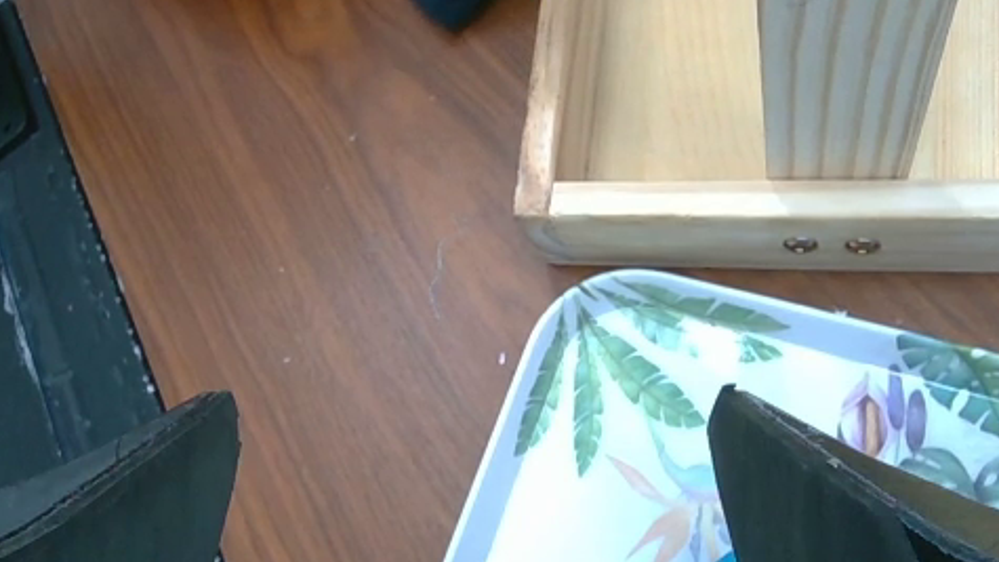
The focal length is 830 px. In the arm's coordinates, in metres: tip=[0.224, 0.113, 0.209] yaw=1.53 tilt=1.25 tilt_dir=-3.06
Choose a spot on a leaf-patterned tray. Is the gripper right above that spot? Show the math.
Leaf-patterned tray: pixel (592, 516)
Where the gripper would land: (646, 520)
Offset right in the picture ≈ -0.021 m
Offset up in the picture ≈ 0.002 m
Picture right, in the arm's axes = (cos(yaw), sin(yaw)) = (cos(1.53), sin(1.53)) = (0.041, 0.999)
Picture up, in the arm's axes = (-sin(yaw), cos(yaw)) = (-0.999, 0.041)
Move = offset right × picture right + offset up × picture up = -0.021 × (0.041, 0.999) + 0.002 × (-0.999, 0.041) = (-0.003, -0.021) m
Goal = tip + move = (0.224, 0.113) + (-0.003, -0.021) = (0.221, 0.092) m
Distance to move = √((-0.003)² + (-0.021)²) = 0.021 m
Lined up (within 0.02 m)? 0.021 ≥ 0.02, so no
